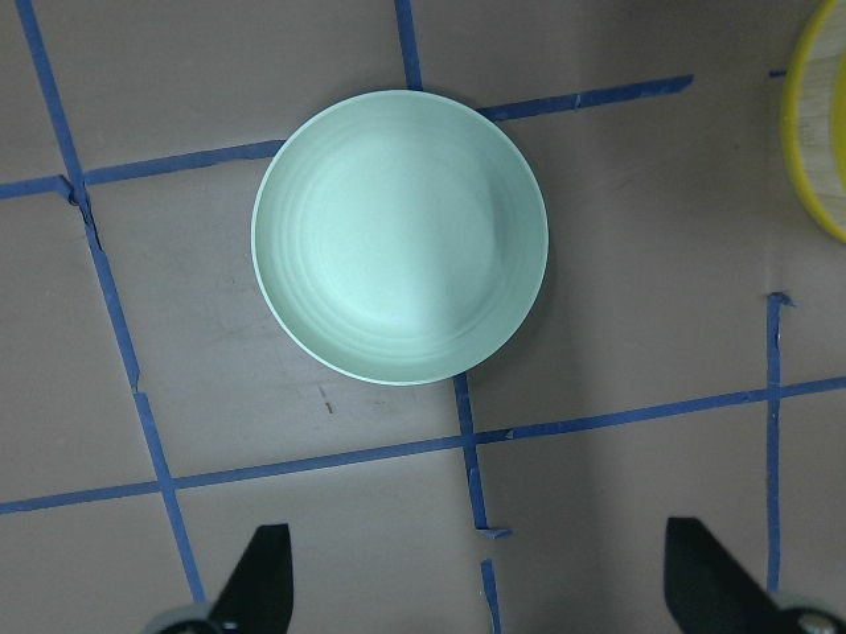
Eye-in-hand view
Input: fingers -> the plate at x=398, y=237: lateral, vertical, depth? Roughly is fine.
Output: left by 0.03 metres; up by 0.08 metres; forward by 0.28 metres
